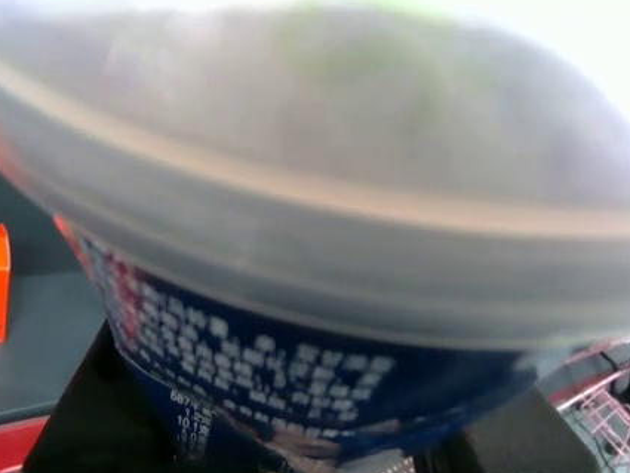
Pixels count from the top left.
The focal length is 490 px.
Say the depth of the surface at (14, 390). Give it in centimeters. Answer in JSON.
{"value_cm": 32.9}
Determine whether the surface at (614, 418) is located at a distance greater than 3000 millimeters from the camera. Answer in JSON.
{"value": false}
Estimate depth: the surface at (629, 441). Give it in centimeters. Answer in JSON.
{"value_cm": 192.7}
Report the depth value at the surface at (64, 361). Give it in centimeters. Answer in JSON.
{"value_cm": 36.2}
